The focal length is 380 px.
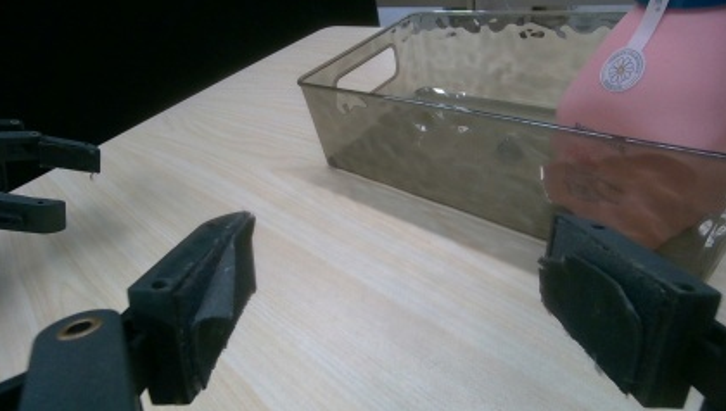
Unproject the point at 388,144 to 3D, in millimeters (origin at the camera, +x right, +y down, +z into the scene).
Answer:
(17, -41, 250)

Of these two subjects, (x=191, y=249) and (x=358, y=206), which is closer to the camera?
(x=191, y=249)

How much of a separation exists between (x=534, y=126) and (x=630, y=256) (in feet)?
0.372

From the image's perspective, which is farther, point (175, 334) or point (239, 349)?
point (239, 349)

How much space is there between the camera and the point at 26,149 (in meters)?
0.291

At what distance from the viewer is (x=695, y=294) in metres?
0.061

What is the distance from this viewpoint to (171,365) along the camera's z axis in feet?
0.218

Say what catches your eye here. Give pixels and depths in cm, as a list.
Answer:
- bottle [662, 94]: 14.5 cm
- bin wall [445, 161]: 22.6 cm

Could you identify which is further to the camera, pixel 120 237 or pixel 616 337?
pixel 120 237

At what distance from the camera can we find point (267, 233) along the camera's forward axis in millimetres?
275

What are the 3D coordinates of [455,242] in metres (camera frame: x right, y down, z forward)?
(0.057, 0.023, 0.230)

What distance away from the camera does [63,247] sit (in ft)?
1.042

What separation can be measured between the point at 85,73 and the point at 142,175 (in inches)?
26.48

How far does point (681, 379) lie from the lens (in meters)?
0.066

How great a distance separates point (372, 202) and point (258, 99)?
279 mm

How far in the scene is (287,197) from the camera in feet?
0.992

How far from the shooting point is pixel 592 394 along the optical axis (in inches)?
6.05

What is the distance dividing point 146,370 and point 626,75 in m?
0.189
